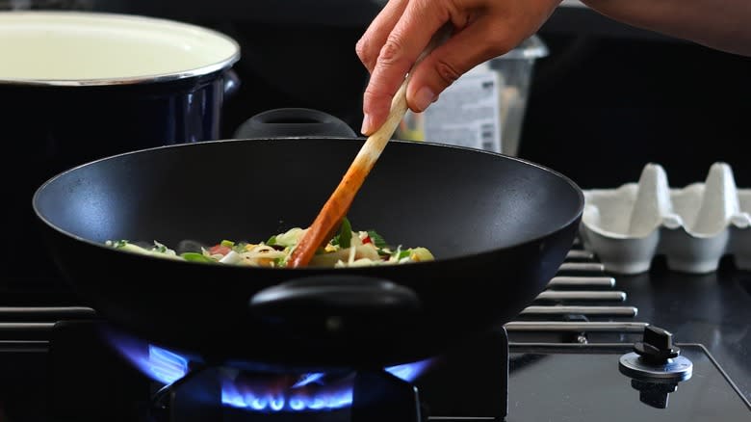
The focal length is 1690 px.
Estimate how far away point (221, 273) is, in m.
0.77
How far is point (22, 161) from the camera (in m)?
0.99
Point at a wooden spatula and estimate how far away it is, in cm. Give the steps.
Position in the image: (356, 173)
Edge pixels: (297, 266), (447, 27)
Apparent span = sqrt((447 - 297)^2 + (266 - 27)^2) = 282 px
Actual span ≈ 15.5 cm
Depth = focal length * actual span / apparent span = 1690 * 15.5 / 282 = 92.9 cm
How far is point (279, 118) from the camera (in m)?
1.08
